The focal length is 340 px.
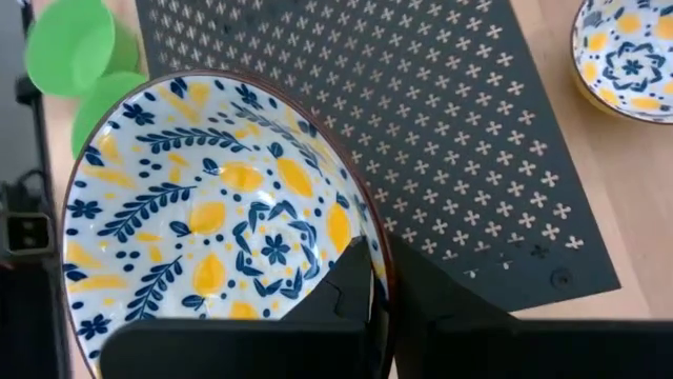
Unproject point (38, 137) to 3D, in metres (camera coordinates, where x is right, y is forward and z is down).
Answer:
(-0.375, 0.417, -0.067)

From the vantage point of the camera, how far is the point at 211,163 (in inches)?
6.05

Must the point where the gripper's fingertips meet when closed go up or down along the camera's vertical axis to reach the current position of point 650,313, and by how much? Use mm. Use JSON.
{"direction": "down", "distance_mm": 73}

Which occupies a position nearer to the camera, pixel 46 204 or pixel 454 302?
pixel 454 302

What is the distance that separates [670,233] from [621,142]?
7.6 cm

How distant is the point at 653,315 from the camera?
0.249 meters

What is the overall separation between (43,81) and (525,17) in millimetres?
510

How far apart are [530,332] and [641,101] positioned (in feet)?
1.040

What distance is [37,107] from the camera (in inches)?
16.72

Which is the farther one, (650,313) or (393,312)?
(650,313)

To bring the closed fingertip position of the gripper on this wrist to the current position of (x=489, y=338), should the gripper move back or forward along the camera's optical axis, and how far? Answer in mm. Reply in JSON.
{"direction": "back", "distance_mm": 69}

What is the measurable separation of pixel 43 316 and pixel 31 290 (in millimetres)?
34

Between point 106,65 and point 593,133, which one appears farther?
point 106,65

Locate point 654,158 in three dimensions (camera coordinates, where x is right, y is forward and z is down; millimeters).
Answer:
(245, 259, -25)

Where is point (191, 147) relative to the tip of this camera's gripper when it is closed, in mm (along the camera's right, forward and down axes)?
(-75, 39, -37)

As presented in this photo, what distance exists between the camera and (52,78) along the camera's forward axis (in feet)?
1.281

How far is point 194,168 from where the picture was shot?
0.509 ft

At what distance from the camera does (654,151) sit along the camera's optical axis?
25.9 cm

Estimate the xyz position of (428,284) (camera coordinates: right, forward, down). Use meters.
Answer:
(0.019, 0.071, 0.020)

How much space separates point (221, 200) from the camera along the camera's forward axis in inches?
6.25

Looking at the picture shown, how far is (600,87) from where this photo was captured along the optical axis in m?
0.266

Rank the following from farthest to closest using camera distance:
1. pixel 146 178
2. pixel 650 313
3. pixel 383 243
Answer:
pixel 650 313, pixel 146 178, pixel 383 243

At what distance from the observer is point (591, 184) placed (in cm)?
26.7

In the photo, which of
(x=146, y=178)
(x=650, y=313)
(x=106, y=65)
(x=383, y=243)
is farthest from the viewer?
(x=106, y=65)

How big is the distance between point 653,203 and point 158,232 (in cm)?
34.1

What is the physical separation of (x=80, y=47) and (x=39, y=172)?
0.161 meters

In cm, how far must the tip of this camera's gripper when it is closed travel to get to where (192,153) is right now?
9.3
